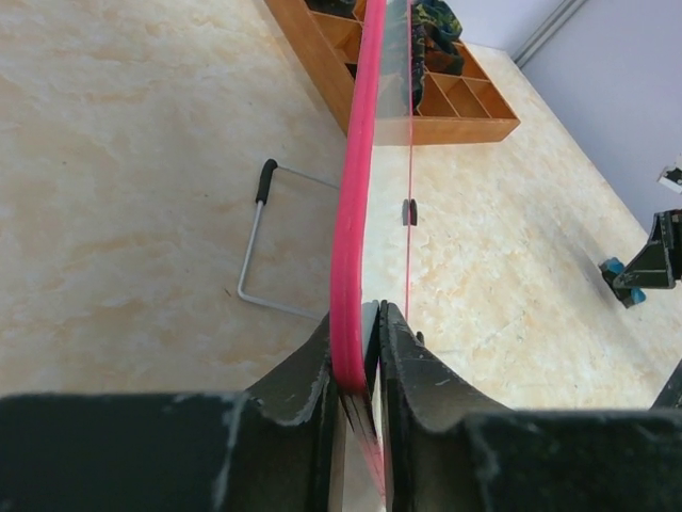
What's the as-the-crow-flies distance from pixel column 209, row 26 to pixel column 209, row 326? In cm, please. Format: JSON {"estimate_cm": 36.4}
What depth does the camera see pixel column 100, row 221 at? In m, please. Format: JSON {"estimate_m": 0.337}
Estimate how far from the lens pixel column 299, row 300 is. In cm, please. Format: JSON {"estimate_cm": 38.8}
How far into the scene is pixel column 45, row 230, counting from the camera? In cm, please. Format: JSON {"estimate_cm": 31.3}
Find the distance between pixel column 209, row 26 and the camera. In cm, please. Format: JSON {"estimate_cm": 52.1}
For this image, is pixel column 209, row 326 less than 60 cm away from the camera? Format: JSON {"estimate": true}
